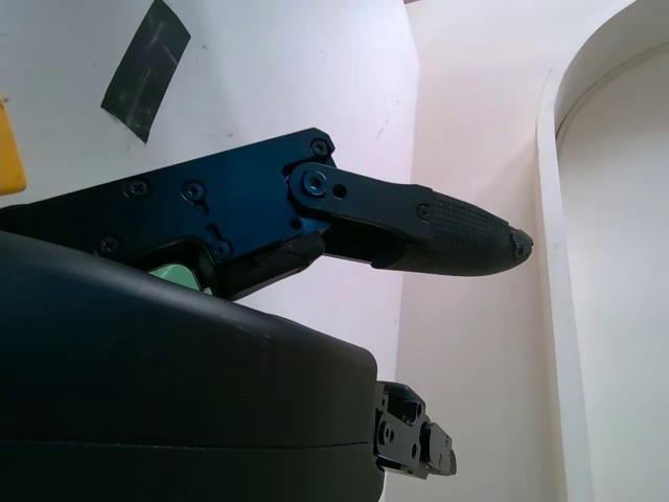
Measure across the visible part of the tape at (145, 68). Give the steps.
True size ≈ 2.9 cm
Opposite edges: (123, 58), (171, 79)
Size in the image = sqrt((171 - 123)^2 + (79 - 58)^2) = 52 px
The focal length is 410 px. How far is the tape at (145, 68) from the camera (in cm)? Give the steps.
Depth = focal length * true size / size in the image = 410 * 2.9 / 52 = 22.9 cm
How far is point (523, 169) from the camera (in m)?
0.76
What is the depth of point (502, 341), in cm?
61.6
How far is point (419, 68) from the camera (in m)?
0.95
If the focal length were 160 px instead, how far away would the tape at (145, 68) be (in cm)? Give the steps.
Depth = focal length * true size / size in the image = 160 * 2.9 / 52 = 8.9 cm
